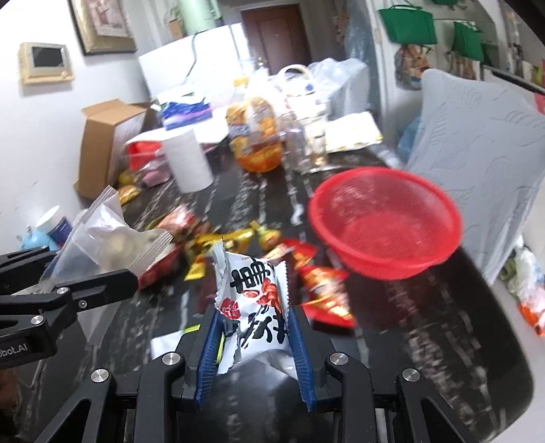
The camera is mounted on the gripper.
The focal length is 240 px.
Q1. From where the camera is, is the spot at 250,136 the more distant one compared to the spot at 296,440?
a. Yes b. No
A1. a

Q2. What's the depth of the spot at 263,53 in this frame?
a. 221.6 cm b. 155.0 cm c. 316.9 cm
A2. c

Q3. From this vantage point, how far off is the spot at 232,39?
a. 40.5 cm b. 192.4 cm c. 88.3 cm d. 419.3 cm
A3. c

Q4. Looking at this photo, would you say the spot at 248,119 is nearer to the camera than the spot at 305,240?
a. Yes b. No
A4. b

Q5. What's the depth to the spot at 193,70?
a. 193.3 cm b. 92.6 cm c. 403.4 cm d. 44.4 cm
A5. b

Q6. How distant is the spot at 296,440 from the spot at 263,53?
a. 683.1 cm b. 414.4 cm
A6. b

